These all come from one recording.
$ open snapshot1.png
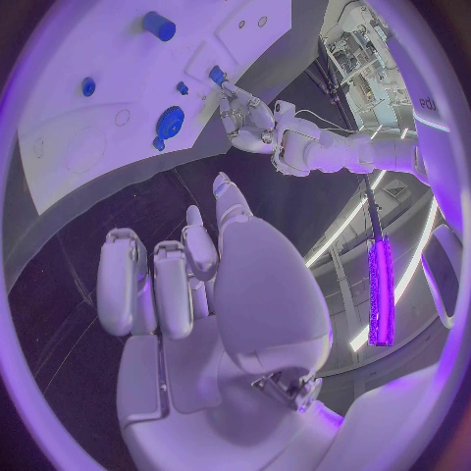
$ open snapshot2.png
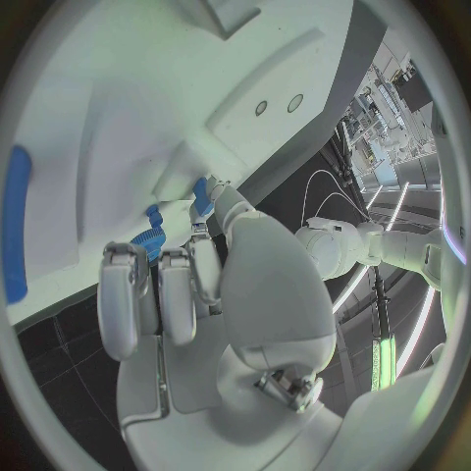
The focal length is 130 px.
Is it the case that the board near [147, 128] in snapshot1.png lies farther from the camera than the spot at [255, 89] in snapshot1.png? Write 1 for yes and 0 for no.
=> 0
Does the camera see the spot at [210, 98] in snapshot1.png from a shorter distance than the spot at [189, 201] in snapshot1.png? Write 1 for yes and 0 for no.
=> 1
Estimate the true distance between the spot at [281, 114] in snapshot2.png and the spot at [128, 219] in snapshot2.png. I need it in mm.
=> 175 millimetres
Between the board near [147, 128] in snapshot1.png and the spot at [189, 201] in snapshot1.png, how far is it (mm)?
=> 691 millimetres
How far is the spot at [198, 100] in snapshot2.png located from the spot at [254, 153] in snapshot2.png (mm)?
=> 107 millimetres
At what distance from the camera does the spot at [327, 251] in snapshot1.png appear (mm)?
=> 2335 millimetres
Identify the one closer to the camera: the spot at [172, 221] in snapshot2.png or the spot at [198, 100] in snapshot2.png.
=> The spot at [198, 100] in snapshot2.png
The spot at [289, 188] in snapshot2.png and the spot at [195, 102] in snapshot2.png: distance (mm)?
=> 668 millimetres
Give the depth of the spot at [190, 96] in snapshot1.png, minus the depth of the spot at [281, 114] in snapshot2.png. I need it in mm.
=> 86 millimetres
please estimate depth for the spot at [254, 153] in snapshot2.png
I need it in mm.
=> 155 millimetres
